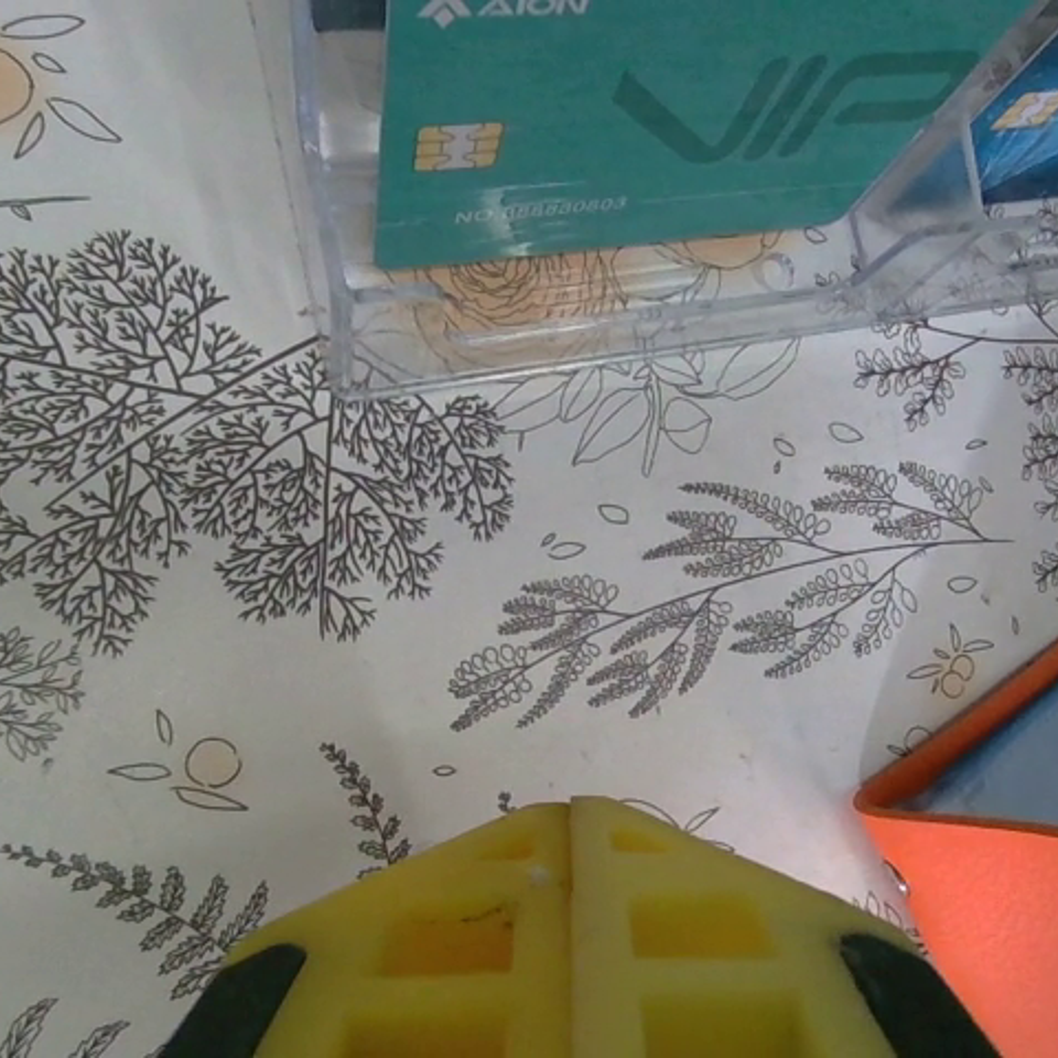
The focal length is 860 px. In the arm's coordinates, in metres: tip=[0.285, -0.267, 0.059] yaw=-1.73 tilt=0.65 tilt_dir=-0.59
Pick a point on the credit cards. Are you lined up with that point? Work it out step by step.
Credit cards: pixel (682, 111)
Where the gripper would land if it went straight down: (488, 785)
Offset right in the image ≈ 0.019 m
Offset up in the image ≈ 0.092 m
Image right, in the arm's axes = (cos(yaw), sin(yaw)) = (cos(-1.73), sin(-1.73)) = (-0.159, -0.987)
Image up, in the arm's axes = (-sin(yaw), cos(yaw)) = (0.987, -0.159)
Move = offset right × image right + offset up × image up = 0.019 × (-0.159, -0.987) + 0.092 × (0.987, -0.159) = (0.088, -0.033) m
New position = tip + move = (0.285, -0.267) + (0.088, -0.033) = (0.373, -0.300) m
Length of the move = √(0.088² + (-0.033)²) = 0.094 m
Lined up (within 0.02 m)? 0.094 ≥ 0.02, so no
